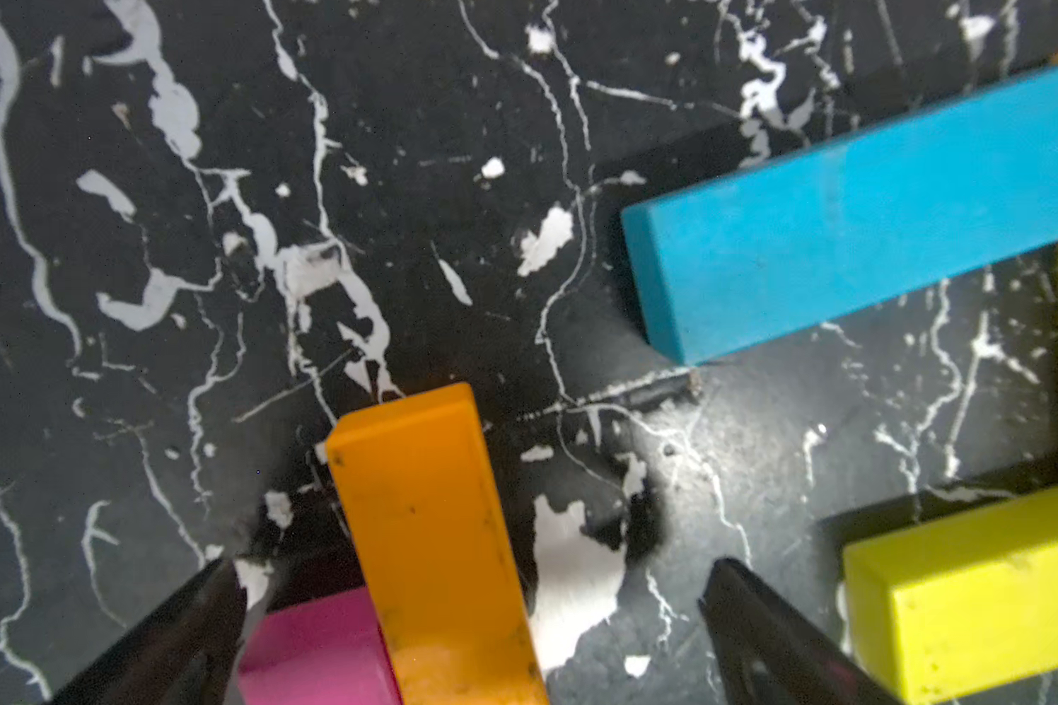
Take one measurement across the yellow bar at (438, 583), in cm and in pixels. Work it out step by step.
Real span ≈ 2.8 cm
Edges: (372, 599), (514, 565)
Apparent span = √((514 - 372)² + (599 - 565)²) = 146 px
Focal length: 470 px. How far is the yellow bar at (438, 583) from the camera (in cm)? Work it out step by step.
Distance from the camera = focal length · real span / apparent span = 470 · 2.8 / 146 = 9.0 cm
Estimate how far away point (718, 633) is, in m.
0.09
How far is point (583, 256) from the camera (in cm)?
9.7
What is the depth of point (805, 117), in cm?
9.6
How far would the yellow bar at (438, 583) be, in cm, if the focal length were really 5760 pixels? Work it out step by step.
Distance from the camera = focal length · real span / apparent span = 5760 · 2.8 / 146 = 110.5 cm
